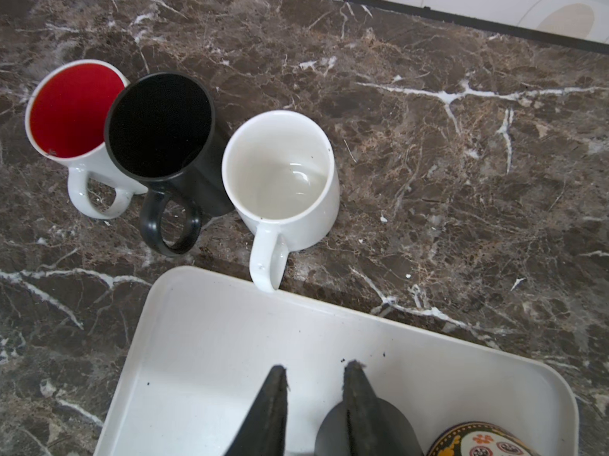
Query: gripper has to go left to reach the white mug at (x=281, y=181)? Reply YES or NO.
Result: YES
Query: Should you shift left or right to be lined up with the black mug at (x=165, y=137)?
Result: Left
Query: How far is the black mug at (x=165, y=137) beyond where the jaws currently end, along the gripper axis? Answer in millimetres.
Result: Approx. 177 millimeters
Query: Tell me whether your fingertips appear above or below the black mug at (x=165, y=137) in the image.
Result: Below
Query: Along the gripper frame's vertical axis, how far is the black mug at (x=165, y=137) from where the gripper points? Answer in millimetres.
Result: 53 millimeters up
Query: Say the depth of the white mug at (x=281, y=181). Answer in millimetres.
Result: Approx. 271 millimeters
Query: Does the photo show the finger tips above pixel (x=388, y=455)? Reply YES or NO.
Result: YES
